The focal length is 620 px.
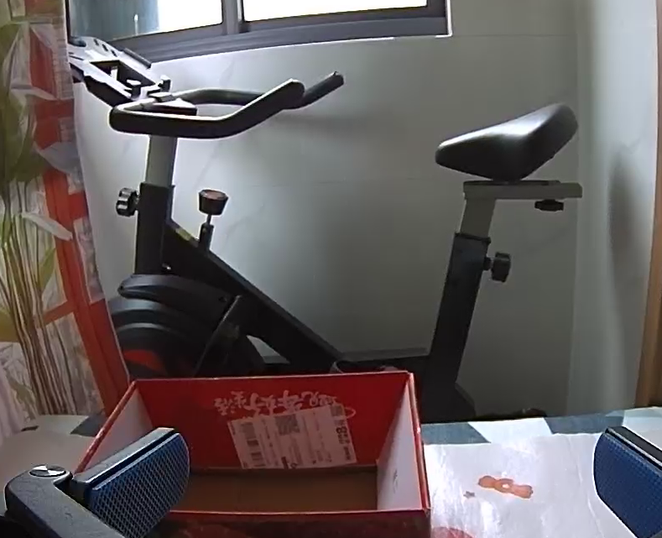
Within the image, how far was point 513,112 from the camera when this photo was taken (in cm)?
129.6

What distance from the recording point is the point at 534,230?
53.64 inches

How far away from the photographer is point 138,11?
5.082ft

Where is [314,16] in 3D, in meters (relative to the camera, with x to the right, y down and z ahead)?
(-0.050, -0.619, 1.454)

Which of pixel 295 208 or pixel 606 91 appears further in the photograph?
pixel 295 208

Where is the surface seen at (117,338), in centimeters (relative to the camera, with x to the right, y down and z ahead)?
(-40.8, 13.0, 113.8)

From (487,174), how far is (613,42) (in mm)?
326

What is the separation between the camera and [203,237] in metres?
1.206

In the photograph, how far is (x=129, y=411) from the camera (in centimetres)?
65.7

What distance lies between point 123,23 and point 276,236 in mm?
750

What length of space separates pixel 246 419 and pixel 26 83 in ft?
2.047

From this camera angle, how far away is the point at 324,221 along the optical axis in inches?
56.42

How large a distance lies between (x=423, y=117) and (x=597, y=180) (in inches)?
16.13

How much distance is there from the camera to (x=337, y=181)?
1.402m

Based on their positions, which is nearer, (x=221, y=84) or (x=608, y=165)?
(x=608, y=165)

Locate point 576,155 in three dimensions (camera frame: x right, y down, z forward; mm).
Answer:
(534, -252, 1283)

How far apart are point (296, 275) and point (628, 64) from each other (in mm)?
888

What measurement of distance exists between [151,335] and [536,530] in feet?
2.833

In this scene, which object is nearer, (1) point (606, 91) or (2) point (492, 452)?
(2) point (492, 452)

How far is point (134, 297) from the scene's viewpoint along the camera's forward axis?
1.231 m

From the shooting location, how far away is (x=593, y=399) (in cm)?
117.4

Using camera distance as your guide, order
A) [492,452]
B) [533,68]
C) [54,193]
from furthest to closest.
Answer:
[533,68] > [54,193] > [492,452]

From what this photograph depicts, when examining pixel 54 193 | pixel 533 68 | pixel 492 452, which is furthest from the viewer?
pixel 533 68
